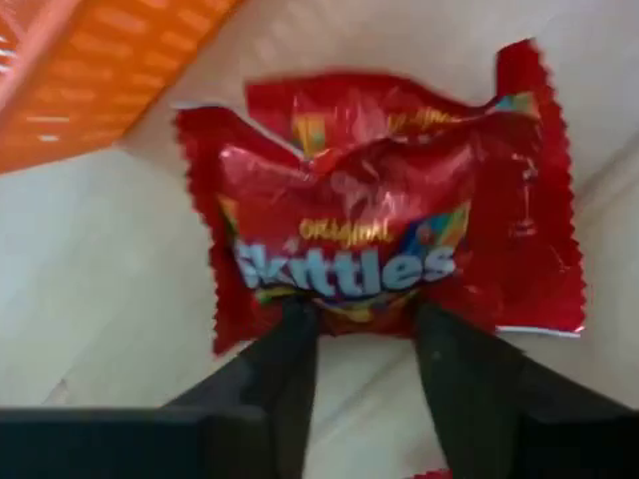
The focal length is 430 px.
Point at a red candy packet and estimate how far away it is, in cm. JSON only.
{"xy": [382, 194], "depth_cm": 8.8}
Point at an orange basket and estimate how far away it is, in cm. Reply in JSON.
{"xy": [33, 75], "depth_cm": 8.0}
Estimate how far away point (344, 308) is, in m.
0.100
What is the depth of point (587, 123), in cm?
10.5
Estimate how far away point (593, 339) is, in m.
0.112
